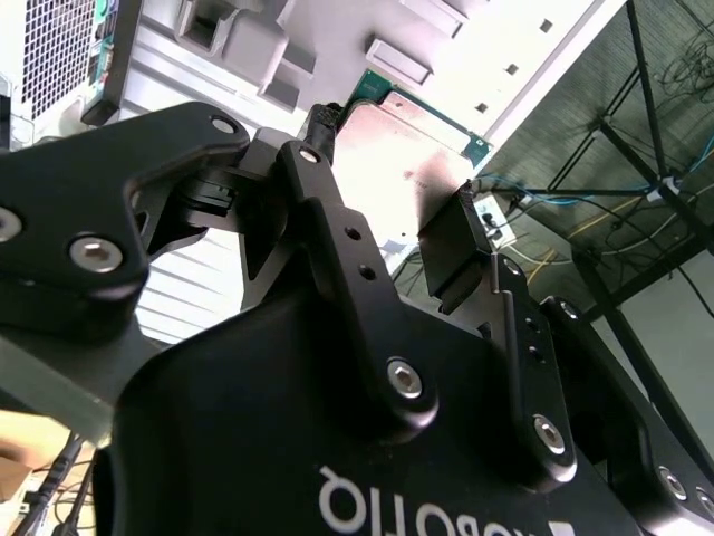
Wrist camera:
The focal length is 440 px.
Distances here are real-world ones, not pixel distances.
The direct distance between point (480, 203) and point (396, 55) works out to 46.2in.
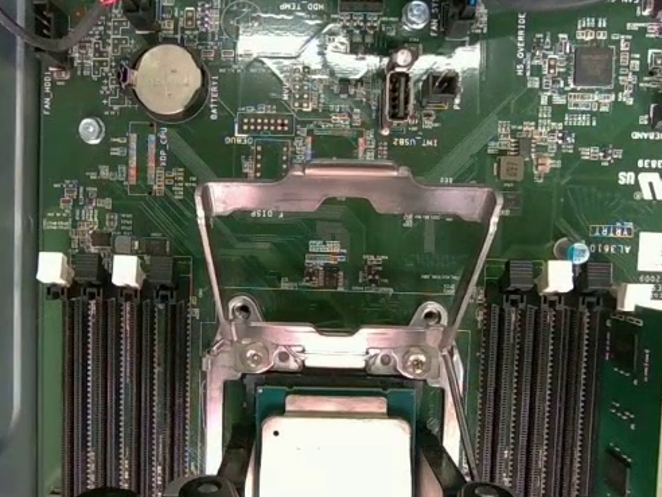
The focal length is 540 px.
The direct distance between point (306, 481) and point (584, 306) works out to 3.6in.
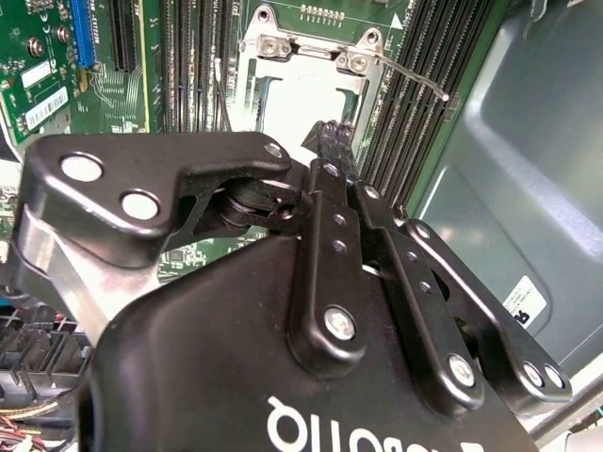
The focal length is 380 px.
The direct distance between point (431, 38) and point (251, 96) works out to 3.9in.
